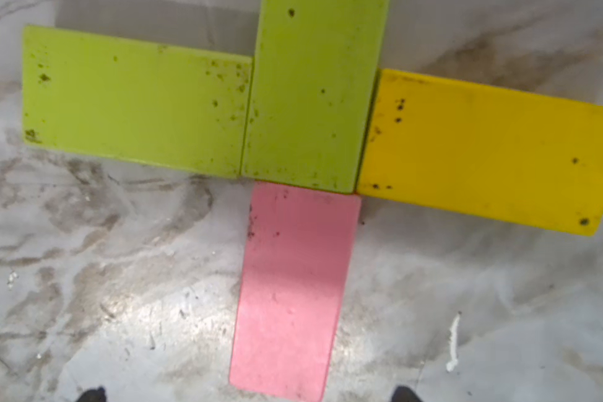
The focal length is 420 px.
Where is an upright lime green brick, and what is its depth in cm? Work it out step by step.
Pixel: (324, 52)
Edge pixels: (256, 42), (379, 59)
Span in the image = sqrt((379 - 256)**2 + (59 - 42)**2) = 124 px
Actual span ~ 3.0 cm
Distance = focal length * actual span / span in the image = 420 * 3.0 / 124 = 10.2 cm
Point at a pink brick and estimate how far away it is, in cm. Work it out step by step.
Pixel: (293, 290)
Edge pixels: (279, 397), (308, 189)
Span in the image = sqrt((308 - 279)**2 + (397 - 189)**2) = 210 px
Actual span ~ 5.9 cm
Distance = focal length * actual span / span in the image = 420 * 5.9 / 210 = 11.8 cm
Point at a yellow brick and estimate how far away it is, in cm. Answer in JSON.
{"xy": [494, 151], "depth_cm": 10.2}
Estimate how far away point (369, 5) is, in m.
0.097
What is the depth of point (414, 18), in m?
0.110
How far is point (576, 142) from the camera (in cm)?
10.0
